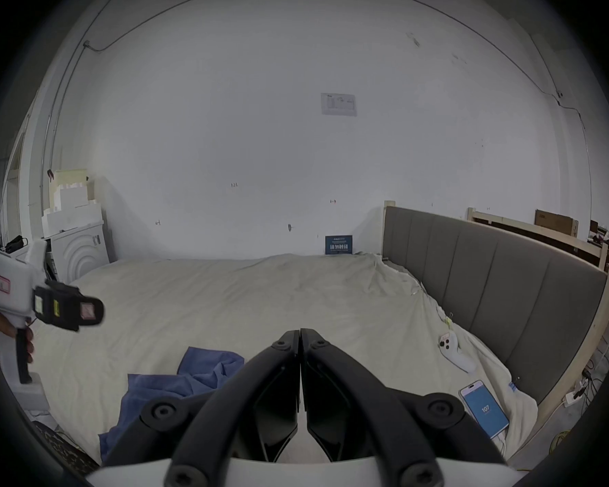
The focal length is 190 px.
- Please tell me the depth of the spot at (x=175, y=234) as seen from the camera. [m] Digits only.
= 1.190
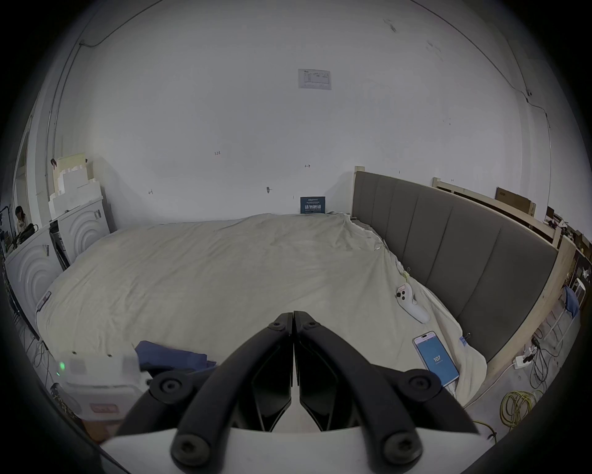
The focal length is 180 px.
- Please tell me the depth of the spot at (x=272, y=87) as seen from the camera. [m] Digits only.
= 0.871
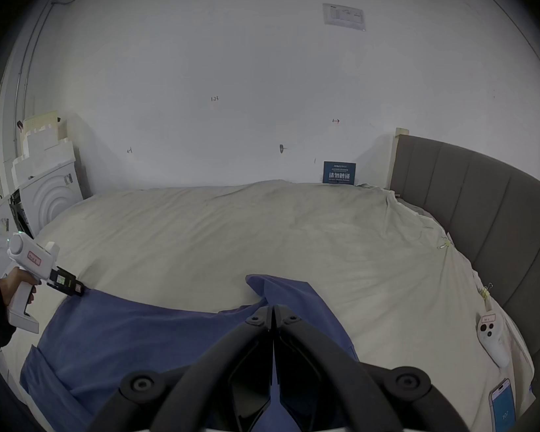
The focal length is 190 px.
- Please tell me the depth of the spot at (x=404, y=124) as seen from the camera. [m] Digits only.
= 0.767
